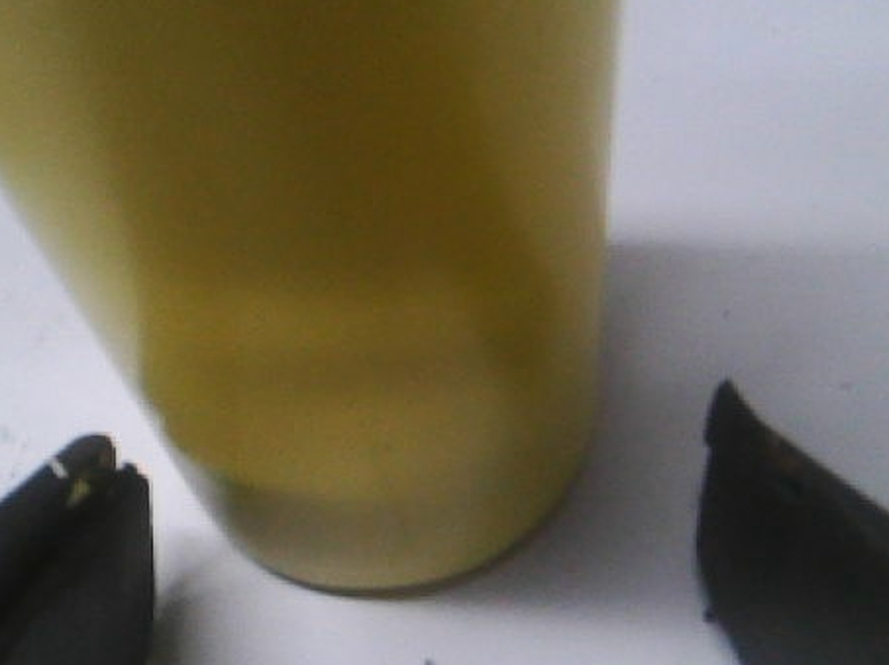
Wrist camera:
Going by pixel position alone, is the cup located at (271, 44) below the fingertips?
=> No.
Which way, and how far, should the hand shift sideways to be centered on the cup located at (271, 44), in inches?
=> About 0.4 inches left.
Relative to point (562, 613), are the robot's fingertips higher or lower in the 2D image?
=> In the 2D image, the robot's fingertips appear higher than point (562, 613).
